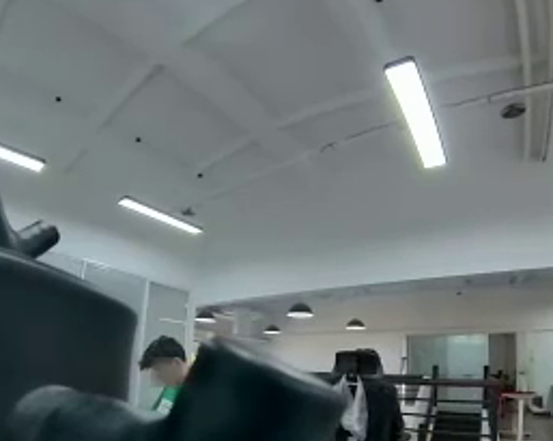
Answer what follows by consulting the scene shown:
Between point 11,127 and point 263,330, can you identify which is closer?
point 11,127

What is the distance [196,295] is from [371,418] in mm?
4579

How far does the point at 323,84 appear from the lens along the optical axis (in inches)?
132.59

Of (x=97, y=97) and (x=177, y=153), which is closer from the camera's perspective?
(x=97, y=97)

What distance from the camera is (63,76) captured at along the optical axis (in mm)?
3053

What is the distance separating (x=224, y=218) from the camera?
588.9cm

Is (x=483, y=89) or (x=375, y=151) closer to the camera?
(x=483, y=89)

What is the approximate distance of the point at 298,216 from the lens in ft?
16.746

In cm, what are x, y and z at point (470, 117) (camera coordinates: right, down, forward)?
(202.2, -116.3, 333.0)

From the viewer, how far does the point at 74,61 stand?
292.6 cm

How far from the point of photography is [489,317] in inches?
213.35

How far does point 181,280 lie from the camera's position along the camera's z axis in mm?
5725

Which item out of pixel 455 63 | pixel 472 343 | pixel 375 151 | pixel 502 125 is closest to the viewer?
pixel 455 63

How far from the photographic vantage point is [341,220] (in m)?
4.674

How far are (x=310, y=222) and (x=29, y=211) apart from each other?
13.325ft

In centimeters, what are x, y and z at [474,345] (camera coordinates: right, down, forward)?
(390.8, 217.9, 555.5)

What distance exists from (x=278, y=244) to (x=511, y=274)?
320.7 cm

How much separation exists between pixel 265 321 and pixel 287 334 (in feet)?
1.774

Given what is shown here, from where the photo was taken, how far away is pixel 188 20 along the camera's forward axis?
8.953 feet

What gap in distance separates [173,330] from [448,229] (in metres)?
4.594

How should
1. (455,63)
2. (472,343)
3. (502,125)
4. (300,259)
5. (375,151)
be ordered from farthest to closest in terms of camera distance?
1. (472,343)
2. (300,259)
3. (375,151)
4. (502,125)
5. (455,63)

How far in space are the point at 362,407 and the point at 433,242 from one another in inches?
103.58

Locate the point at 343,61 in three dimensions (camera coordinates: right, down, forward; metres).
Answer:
(0.630, -1.505, 3.090)
